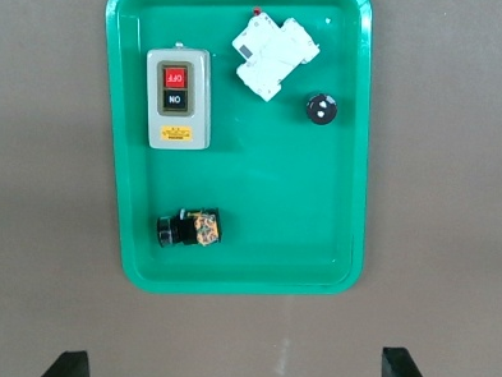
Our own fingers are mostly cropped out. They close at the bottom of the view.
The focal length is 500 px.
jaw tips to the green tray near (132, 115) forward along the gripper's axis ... 0.351 m
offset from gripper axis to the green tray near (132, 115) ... Left: 0.131 m, then up: 0.089 m
